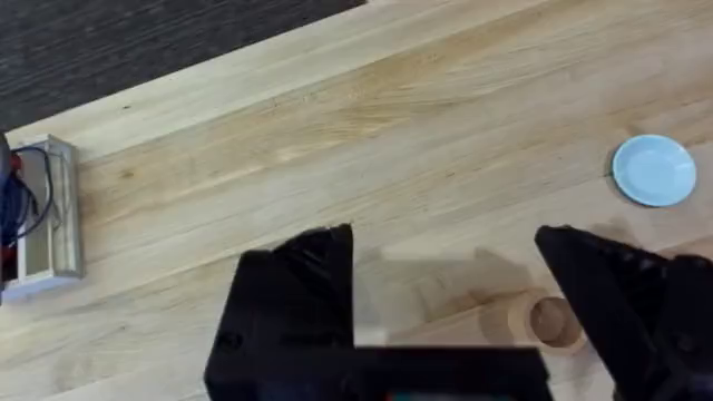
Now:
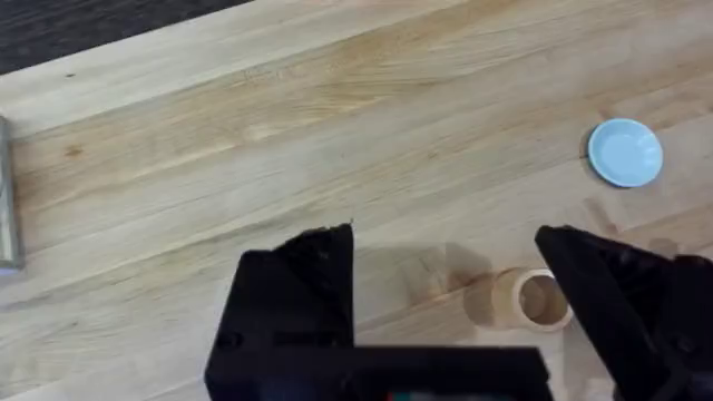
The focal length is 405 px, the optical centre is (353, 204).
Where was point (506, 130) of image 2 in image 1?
[525, 149]
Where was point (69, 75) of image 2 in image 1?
[126, 107]
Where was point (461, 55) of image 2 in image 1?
[481, 75]
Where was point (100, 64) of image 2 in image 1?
[151, 96]
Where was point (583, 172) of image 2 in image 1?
[607, 190]
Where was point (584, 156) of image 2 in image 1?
[608, 174]
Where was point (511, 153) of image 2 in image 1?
[531, 171]
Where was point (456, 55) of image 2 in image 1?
[475, 75]
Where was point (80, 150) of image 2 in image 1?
[133, 173]
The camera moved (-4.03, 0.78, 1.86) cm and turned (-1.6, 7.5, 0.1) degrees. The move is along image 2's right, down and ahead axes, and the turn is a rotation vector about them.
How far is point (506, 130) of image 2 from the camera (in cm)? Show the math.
Match in image 1: (525, 149)
Lens distortion: small
Corrected for the turn = (525, 149) rotated by (1.6, -7.5, -0.1) degrees = (466, 140)
Shift in x = 466 - 506 = -40 px
Pixels from centre = 466 - 353 = 113 px
Depth = (focal length · move right - pixels from centre · move ahead) / shift = (405 · (-4.03) - 113 · 1.86) / (-40) = (-1632.15 - 210.18) / (-40) = -1842.33 / (-40) = 46.1 cm
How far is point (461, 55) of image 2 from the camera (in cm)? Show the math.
Match in image 1: (481, 75)
Lens distortion: small
Corrected for the turn = (481, 75) rotated by (1.6, -7.5, -0.1) degrees = (425, 67)
Shift in x = 425 - 461 = -36 px
Pixels from centre = 425 - 353 = 72 px
Depth = (focal length · move right - pixels from centre · move ahead) / shift = (405 · (-4.03) - 72 · 1.86) / (-36) = (-1632.15 - 133.92) / (-36) = -1766.07 / (-36) = 49.1 cm
